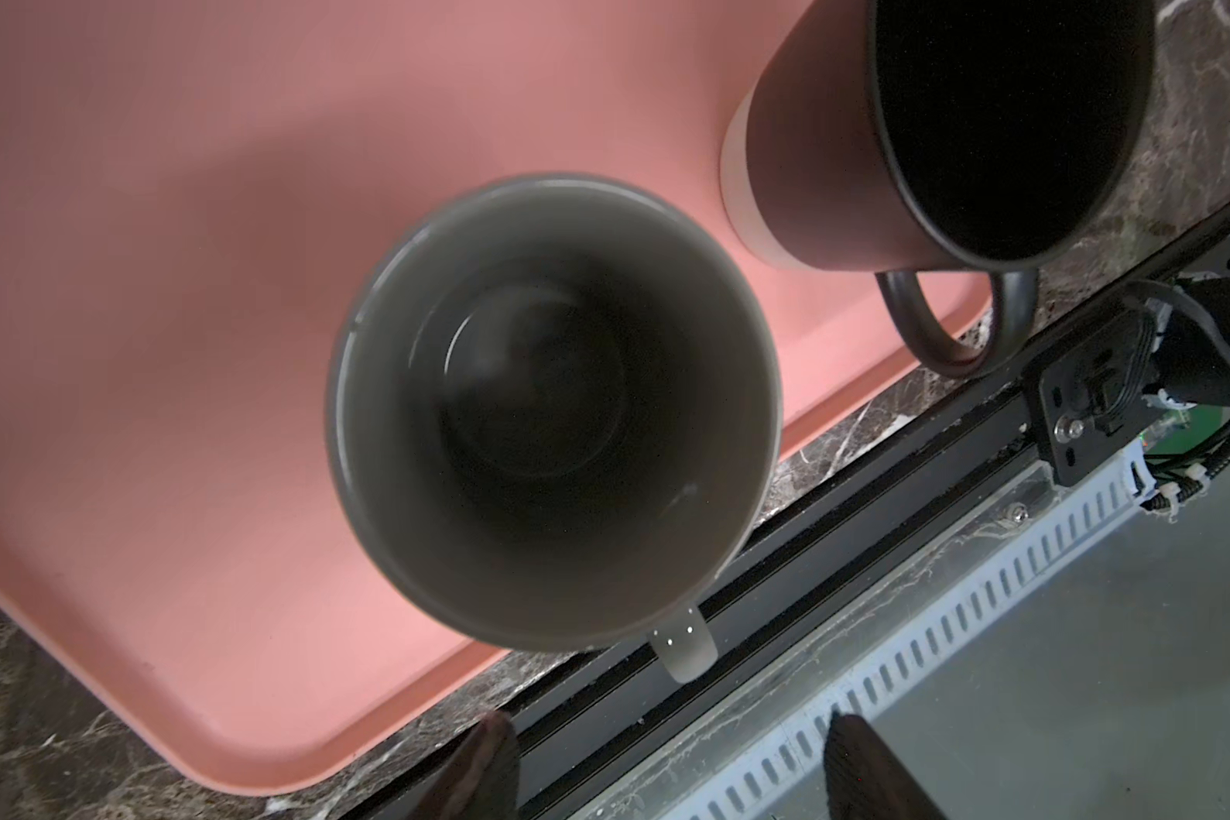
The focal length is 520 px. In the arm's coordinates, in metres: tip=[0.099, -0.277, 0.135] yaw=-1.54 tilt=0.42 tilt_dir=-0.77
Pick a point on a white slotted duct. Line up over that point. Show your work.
White slotted duct: pixel (939, 631)
Going straight down, the gripper lands at: (569, 533)
Offset right in the image ≈ 0.199 m
Offset up in the image ≈ -0.074 m
Image right, in the arm's axes = (cos(yaw), sin(yaw)) = (cos(-1.54), sin(-1.54)) = (0.031, -1.000)
Image up, in the arm's axes = (-sin(yaw), cos(yaw)) = (1.000, 0.031)
Move = offset right * image right + offset up * image up = 0.199 * (0.031, -1.000) + (-0.074) * (1.000, 0.031) = (-0.068, -0.201) m
Goal = tip + move = (0.099, -0.277) + (-0.068, -0.201) = (0.031, -0.478) m
Distance to move = sqrt((-0.068)^2 + (-0.201)^2) = 0.212 m
Lined up before moving (within 0.02 m)? 0.212 >= 0.02, so no
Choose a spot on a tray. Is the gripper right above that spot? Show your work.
Tray: pixel (136, 228)
Going straight down, the gripper lands at: (569, 533)
Offset right in the image ≈ -0.124 m
Offset up in the image ≈ 0.102 m
Image right, in the arm's axes = (cos(yaw), sin(yaw)) = (cos(-1.54), sin(-1.54)) = (0.031, -1.000)
Image up, in the arm's axes = (-sin(yaw), cos(yaw)) = (1.000, 0.031)
Move = offset right * image right + offset up * image up = -0.124 * (0.031, -1.000) + 0.102 * (1.000, 0.031) = (0.098, 0.127) m
Goal = tip + move = (0.099, -0.277) + (0.098, 0.127) = (0.197, -0.150) m
Distance to move = sqrt(0.098^2 + 0.127^2) = 0.160 m
Lined up (within 0.02 m)? 0.160 >= 0.02, so no
